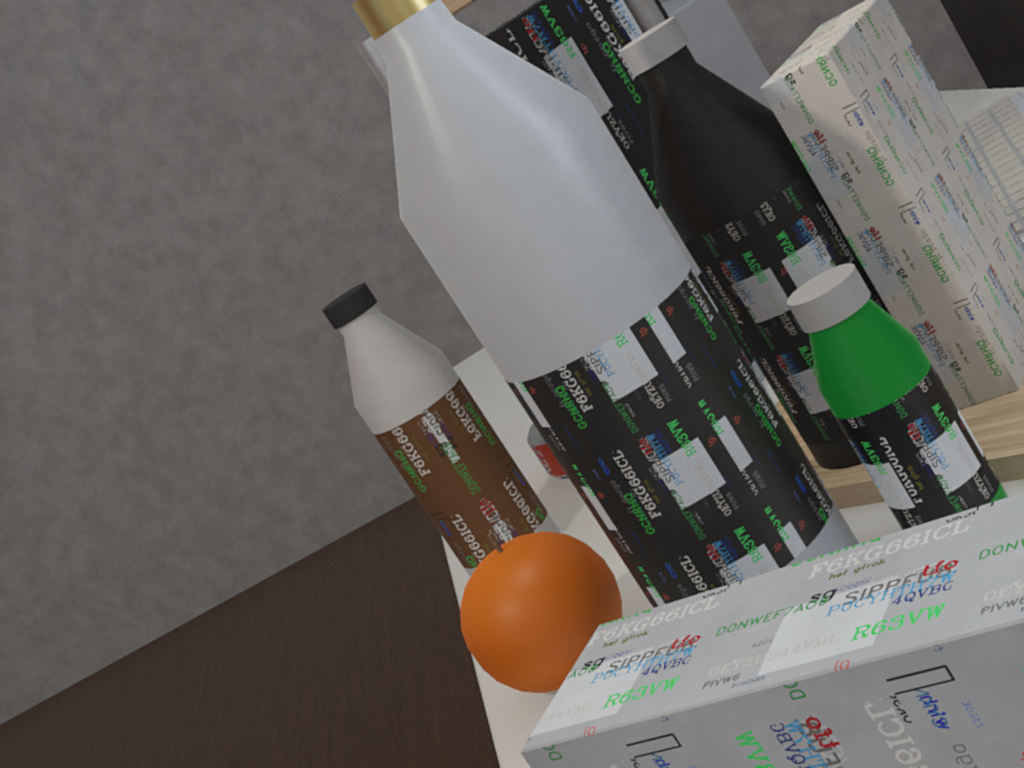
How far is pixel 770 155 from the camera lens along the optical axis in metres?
0.685

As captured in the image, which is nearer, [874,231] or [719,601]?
[719,601]

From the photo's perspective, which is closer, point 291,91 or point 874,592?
point 874,592

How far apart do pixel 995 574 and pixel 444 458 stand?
0.472m

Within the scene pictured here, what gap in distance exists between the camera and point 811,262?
0.693 m

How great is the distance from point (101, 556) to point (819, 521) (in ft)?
14.143

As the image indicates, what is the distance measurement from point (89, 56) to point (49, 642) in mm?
1845

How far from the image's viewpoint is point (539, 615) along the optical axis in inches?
26.89

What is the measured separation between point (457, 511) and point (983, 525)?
1.484 feet

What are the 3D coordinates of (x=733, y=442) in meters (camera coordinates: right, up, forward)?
(0.086, -0.023, 0.591)

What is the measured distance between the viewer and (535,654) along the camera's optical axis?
0.686 meters

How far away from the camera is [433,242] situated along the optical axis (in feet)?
1.915

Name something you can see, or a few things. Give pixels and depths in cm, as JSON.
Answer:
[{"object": "bottle", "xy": [745, 220], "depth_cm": 68.8}]

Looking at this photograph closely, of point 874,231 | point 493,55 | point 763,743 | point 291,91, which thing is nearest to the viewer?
point 763,743

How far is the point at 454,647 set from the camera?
3.162 metres

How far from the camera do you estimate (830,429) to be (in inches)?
28.30

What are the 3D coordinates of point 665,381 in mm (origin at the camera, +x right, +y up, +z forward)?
(58, 1, 581)

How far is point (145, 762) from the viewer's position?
367.9 centimetres
